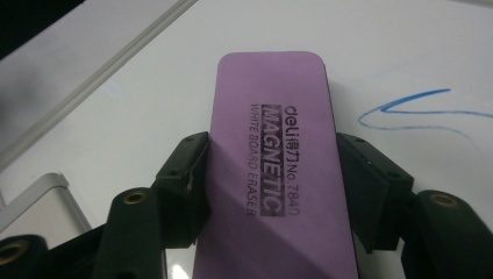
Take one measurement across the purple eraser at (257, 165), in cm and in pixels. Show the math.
Physical span: about 4.3 cm
Edge pixels: (207, 165), (338, 165)
Span in pixels = 338 - 207 = 131 px
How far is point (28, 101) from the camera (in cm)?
23.5
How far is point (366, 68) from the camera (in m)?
0.142
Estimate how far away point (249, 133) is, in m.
0.088
